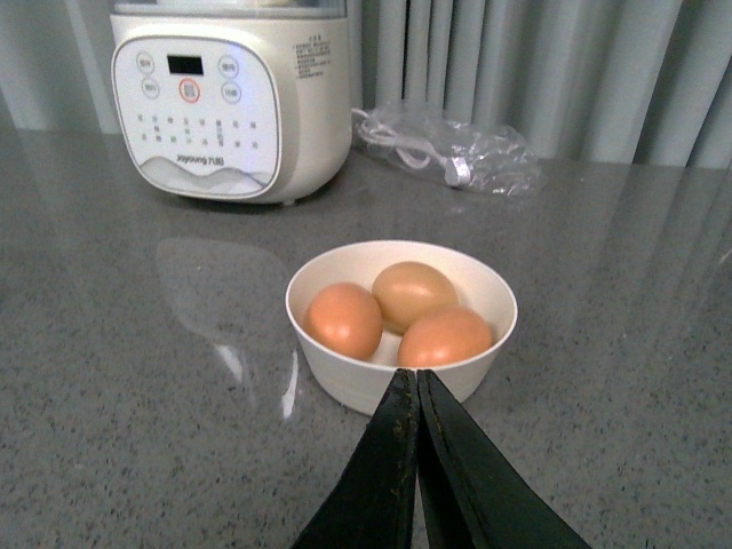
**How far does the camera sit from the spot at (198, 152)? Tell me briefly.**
About 39 cm from the camera.

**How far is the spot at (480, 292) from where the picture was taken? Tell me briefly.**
Depth: 26 cm.

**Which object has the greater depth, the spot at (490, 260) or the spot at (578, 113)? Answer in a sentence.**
It's the spot at (578, 113).

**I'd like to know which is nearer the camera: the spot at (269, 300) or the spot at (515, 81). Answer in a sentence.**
The closer one is the spot at (269, 300).

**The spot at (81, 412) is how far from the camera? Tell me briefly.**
Estimated at 22 cm.

